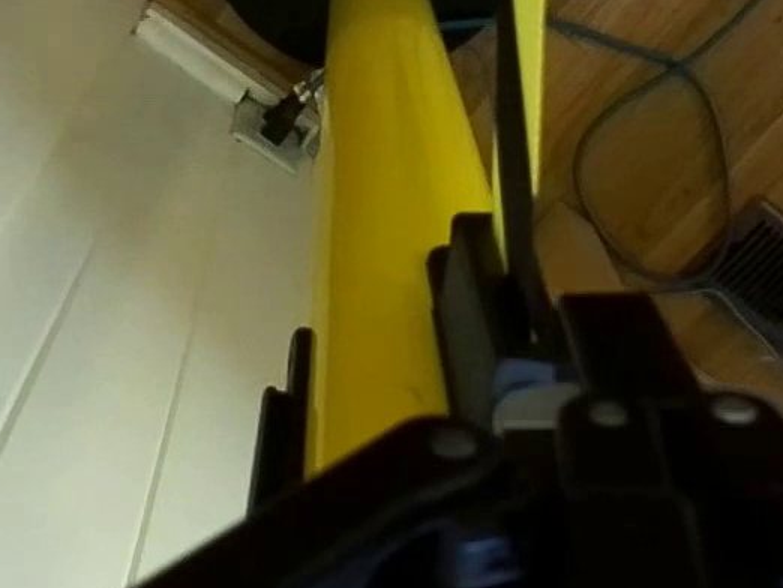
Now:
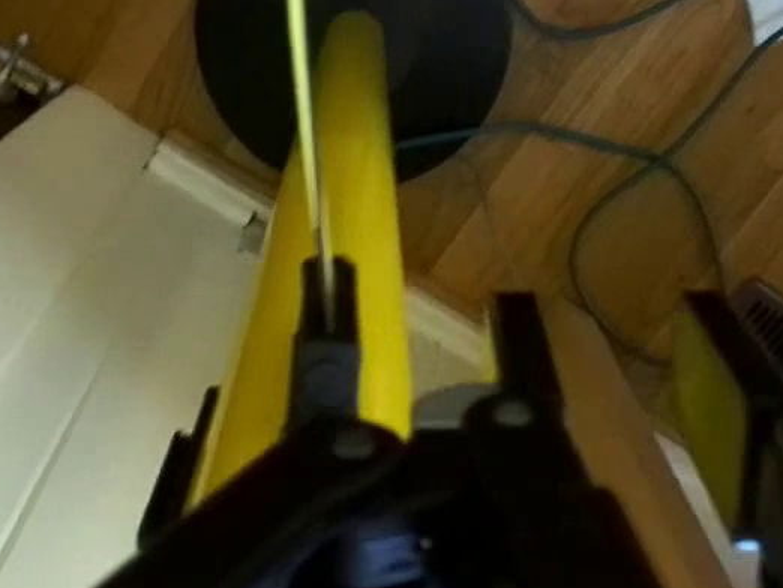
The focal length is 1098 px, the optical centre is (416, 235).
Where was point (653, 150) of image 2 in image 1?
[672, 55]
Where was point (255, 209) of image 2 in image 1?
[249, 86]
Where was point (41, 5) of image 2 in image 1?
out of view
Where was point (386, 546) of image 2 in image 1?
on the gripper
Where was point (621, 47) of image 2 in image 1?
out of view
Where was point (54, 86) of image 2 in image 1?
out of view
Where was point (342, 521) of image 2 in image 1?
on the gripper
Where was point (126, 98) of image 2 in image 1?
out of view
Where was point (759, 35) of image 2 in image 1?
out of view
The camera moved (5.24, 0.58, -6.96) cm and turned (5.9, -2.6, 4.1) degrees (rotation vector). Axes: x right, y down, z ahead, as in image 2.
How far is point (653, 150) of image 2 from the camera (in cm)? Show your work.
Same point in image 1: (672, 55)
Lens distortion: small
Without the rotation = (672, 55) rotated by (-5.9, 2.6, -4.1) degrees = (712, 149)
Shift in x = 712 − 653 = 59 px
Pixels from centre = 712 − 416 = 296 px
Depth = (focal length × move right − pixels from centre × move ahead) / shift = (1098 × 5.24 − 296 × (-6.96)) / 59 = (5753.52 − (-2060.16)) / 59 = 7813.68 / 59 = 132.4 cm
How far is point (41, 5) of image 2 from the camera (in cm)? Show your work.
Same point in image 1: out of view, so can't triangulate
Depth by eye ≈ 124.1 cm
